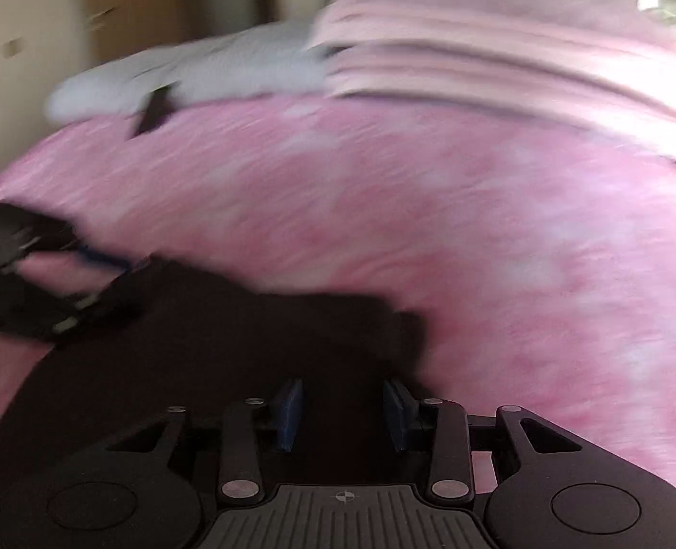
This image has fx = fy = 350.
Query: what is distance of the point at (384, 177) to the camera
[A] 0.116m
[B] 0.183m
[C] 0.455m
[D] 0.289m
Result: [D]
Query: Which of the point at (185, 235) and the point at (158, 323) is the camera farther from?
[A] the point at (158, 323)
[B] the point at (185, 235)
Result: [B]
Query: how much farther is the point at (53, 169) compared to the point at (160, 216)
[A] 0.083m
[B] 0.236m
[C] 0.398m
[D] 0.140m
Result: [D]
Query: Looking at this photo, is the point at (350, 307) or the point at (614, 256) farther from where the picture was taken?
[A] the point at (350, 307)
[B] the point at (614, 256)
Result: [B]
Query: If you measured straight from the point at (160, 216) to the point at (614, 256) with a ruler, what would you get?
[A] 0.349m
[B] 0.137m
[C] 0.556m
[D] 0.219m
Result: [A]
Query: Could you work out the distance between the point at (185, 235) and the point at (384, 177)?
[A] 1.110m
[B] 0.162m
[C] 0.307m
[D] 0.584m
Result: [B]
